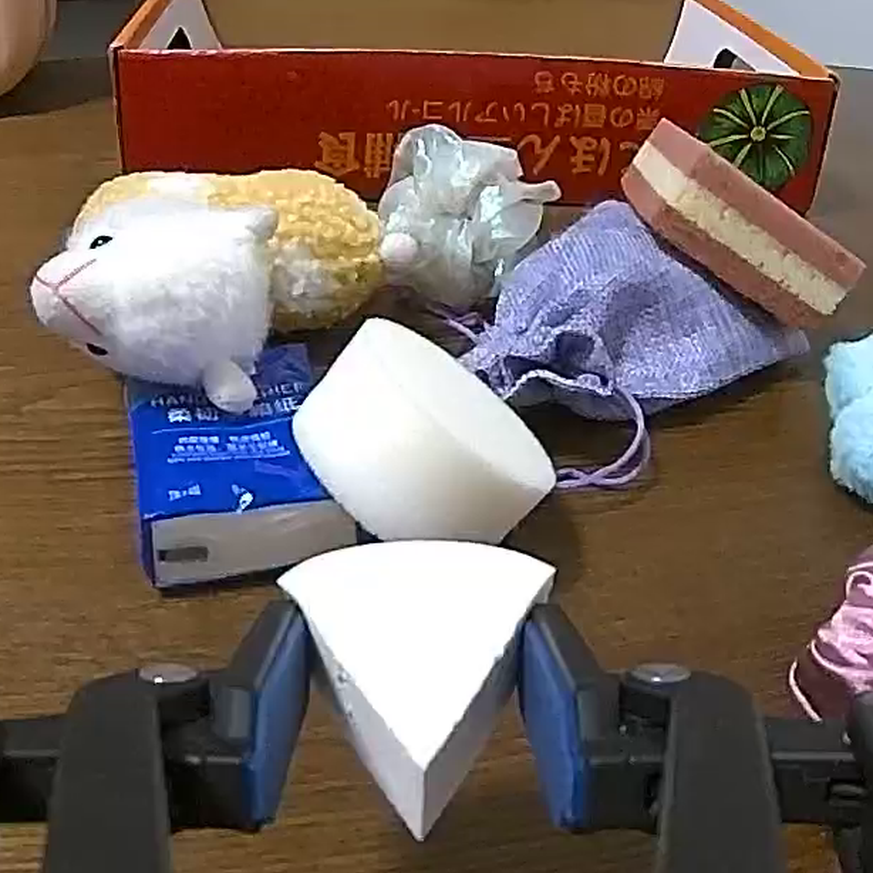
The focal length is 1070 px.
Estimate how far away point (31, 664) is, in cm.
22.9
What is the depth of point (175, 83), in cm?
43.2
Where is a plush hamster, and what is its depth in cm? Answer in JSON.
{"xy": [175, 280], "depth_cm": 25.7}
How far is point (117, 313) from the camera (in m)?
0.257
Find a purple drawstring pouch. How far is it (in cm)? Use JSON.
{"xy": [609, 324], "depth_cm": 32.4}
